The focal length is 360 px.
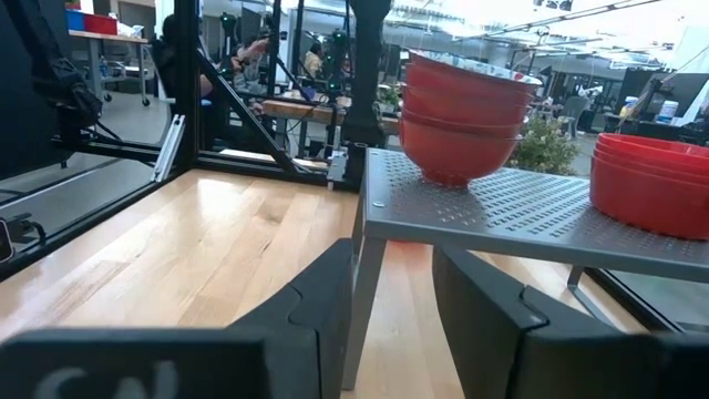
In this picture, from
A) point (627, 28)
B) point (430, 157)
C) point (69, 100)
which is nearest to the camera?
point (430, 157)

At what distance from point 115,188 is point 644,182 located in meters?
0.77

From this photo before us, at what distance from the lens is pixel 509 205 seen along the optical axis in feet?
1.02

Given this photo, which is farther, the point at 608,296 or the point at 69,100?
the point at 69,100

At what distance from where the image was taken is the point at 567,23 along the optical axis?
148.19 inches

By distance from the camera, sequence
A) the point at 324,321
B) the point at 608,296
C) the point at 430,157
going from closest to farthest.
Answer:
1. the point at 324,321
2. the point at 430,157
3. the point at 608,296

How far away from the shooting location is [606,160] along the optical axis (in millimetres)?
309

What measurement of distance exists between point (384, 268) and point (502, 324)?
0.47 metres

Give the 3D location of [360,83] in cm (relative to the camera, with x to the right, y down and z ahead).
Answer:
(1.3, -21.6, 66.1)

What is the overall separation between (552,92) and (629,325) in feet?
13.62

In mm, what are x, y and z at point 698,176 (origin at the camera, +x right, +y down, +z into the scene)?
(267, -19, 275)

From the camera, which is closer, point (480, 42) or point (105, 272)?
point (105, 272)

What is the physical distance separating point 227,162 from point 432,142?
2.022 ft

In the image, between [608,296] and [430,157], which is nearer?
[430,157]

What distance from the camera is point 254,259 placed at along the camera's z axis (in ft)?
1.60

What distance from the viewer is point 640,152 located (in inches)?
11.54

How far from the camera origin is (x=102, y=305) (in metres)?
0.36

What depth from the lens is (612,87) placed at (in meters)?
3.86

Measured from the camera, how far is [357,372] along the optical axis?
0.33 m

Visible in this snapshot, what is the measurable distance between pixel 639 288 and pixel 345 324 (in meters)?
0.67

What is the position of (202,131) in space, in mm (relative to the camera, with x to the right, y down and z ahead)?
(-330, -152, 781)

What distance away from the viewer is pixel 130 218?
1.786 feet

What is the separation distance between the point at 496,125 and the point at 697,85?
178.27 inches
